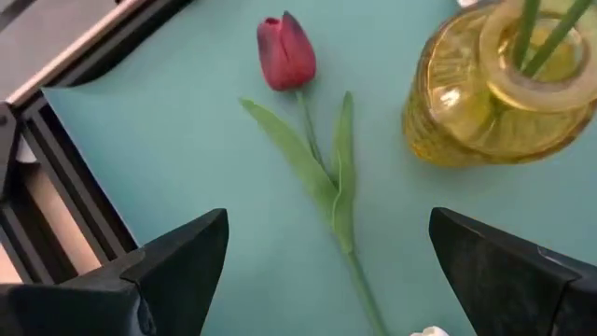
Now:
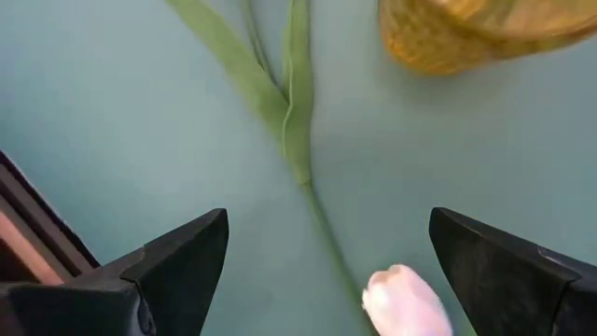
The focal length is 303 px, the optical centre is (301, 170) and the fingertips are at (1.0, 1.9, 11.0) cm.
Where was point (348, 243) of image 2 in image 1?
[385, 304]
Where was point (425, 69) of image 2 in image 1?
[440, 164]
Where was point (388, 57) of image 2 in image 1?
[413, 156]
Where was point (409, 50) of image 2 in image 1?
[427, 152]
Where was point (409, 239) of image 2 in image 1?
[439, 302]
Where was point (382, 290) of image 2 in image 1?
out of view
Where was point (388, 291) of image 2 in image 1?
out of view
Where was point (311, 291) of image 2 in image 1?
out of view
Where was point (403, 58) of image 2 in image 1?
[424, 156]
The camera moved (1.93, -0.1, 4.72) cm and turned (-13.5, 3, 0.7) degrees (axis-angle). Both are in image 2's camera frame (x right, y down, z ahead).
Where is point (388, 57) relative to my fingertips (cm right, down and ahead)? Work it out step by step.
Same point in image 1: (413, 156)
Lens distortion: small
Corrected for the turn = (413, 156) rotated by (13.5, -3, -0.7) degrees = (399, 82)
Disparity in y = 82 - 57 = 25 px
Pixels from centre = 82 - 170 = -88 px
Depth = (focal length * move down - pixels from centre * move ahead) / disparity = (303 * (-0.1) - (-88) * 4.72) / 25 = (-30.3 - (-415.36)) / 25 = 385.06 / 25 = 15.4 cm
Right of the camera = (x - centre x) * depth / focal length = (388 - 301) * 15.4 / 303 = 4.4 cm
Down from the camera = (y - centre y) * depth / focal length = (57 - 170) * 15.4 / 303 = -5.7 cm
Offset = (right, down, depth) - fingertips = (4.4, -5.7, 15.4) - (1.0, 1.9, 11.0) = (3.4, -7.6, 4.4) cm
Would the fingertips close on that exact spot? no
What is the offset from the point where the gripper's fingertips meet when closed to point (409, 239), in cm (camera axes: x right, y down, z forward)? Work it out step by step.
Same point in image 1: (439, 302)
Lens distortion: small, but there's too little parallax to triangulate reliably
Depth ~ 15.8 cm
Right of the camera = (x - centre x) * depth / focal length = (409 - 301) * 15.8 / 303 = 5.6 cm
Down from the camera = (y - centre y) * depth / focal length = (239 - 170) * 15.8 / 303 = 3.6 cm
Offset = (right, down, depth) - fingertips = (5.6, 3.6, 15.8) - (1.0, 1.9, 11.0) = (4.6, 1.7, 4.8) cm
Would the fingertips close on that exact spot? no
